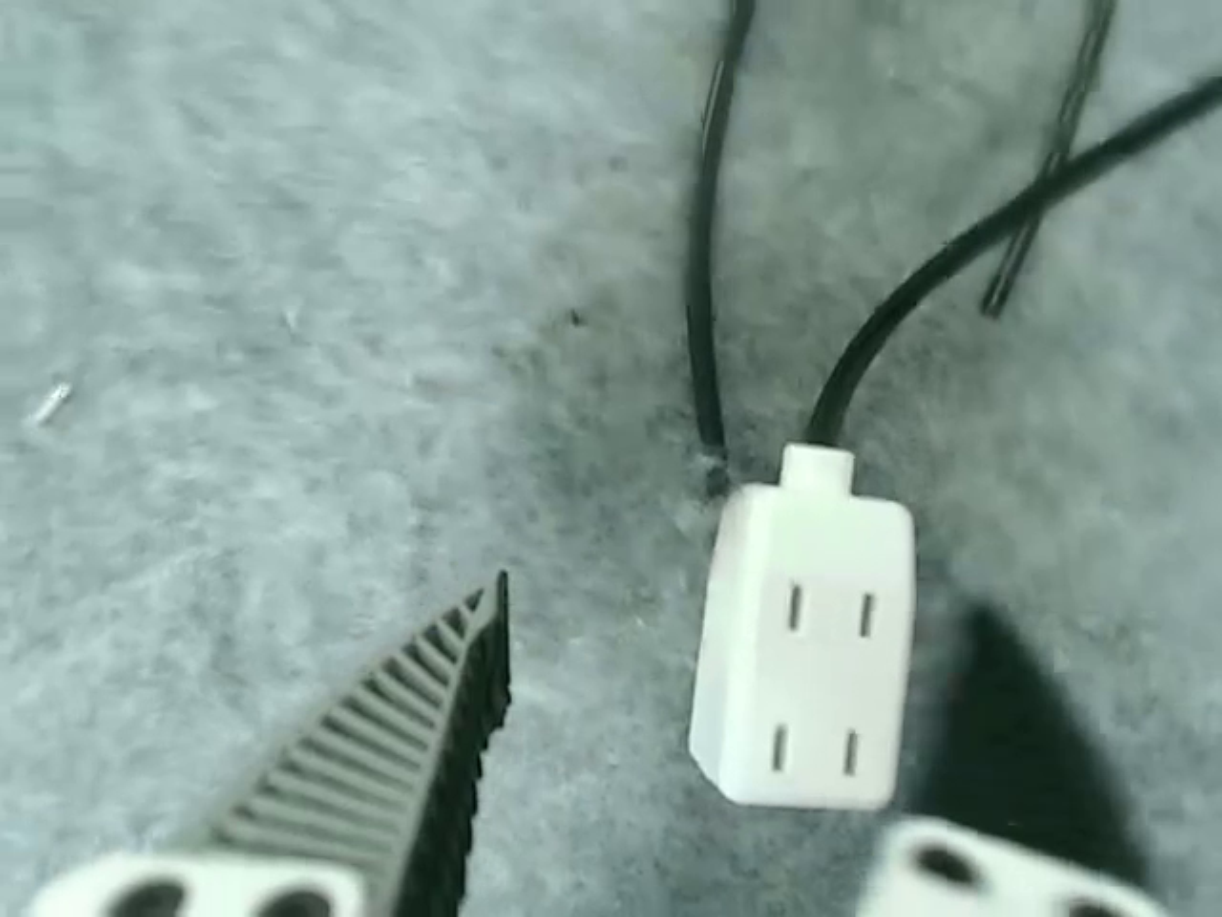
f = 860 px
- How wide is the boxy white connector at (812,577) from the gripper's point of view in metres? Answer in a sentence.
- Measured across, the boxy white connector at (812,577) comes to 0.032 m.
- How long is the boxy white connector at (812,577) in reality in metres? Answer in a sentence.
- The maximum extent of the boxy white connector at (812,577) is roughly 0.055 m.
